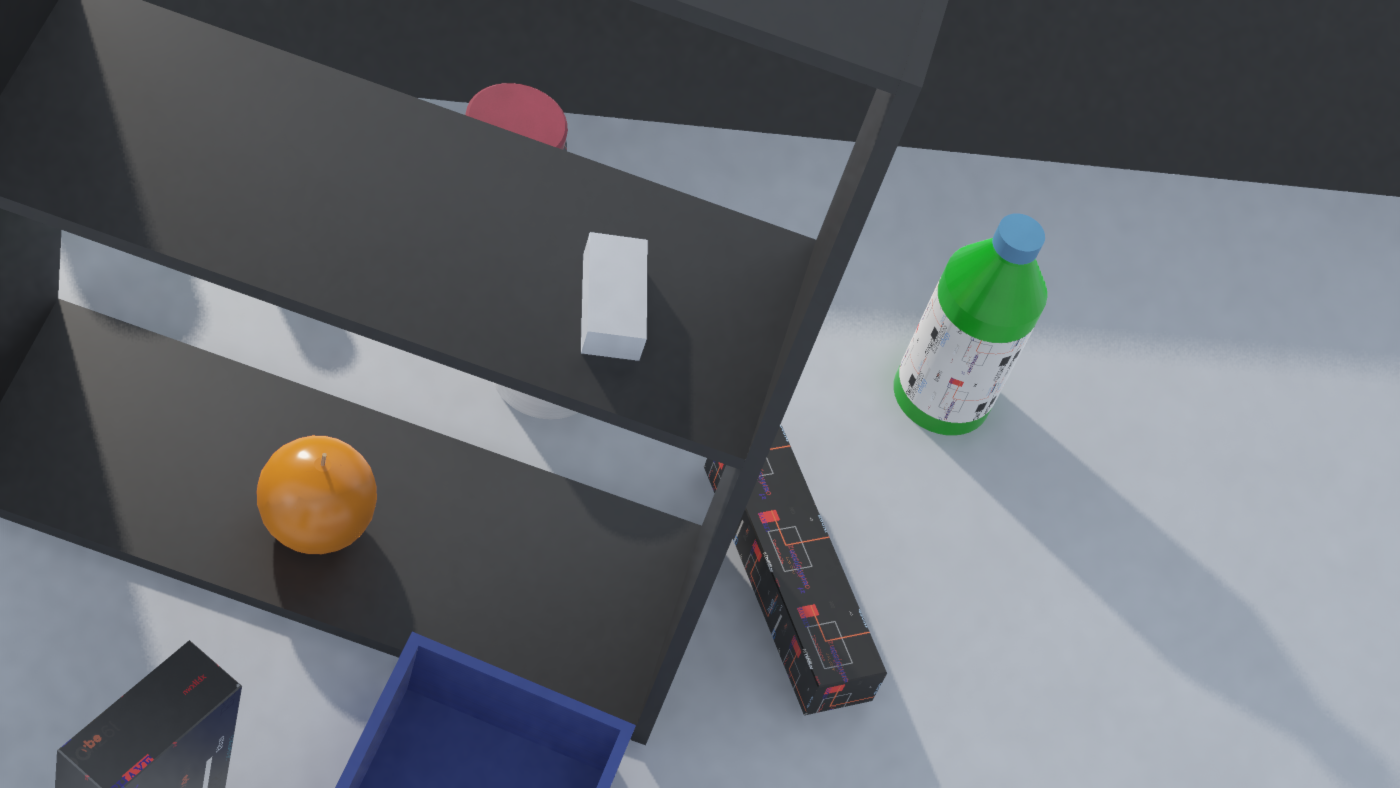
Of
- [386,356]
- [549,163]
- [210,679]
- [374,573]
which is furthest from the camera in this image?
[386,356]

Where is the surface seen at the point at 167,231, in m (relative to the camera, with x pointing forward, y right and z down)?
(1.374, -0.270, -0.083)

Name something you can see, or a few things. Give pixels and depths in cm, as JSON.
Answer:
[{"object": "block", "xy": [614, 296], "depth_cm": 138.8}]

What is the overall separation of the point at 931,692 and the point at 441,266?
0.460 m

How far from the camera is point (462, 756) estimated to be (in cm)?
156.9

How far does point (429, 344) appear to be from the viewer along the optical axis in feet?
4.490

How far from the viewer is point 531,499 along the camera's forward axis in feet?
5.499

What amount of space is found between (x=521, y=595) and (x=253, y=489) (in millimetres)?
174

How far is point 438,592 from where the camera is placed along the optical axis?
1622 mm

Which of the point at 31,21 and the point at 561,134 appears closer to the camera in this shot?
the point at 31,21

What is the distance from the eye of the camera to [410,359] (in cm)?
173.0

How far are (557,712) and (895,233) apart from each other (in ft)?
1.623

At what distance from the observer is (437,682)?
5.151ft

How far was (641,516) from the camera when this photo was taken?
1.687 meters

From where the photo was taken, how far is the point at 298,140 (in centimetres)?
142.8

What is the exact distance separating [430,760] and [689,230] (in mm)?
353

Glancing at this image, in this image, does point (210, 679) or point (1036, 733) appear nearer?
point (210, 679)

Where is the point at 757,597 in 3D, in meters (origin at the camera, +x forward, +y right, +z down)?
(1.679, 0.036, 0.126)
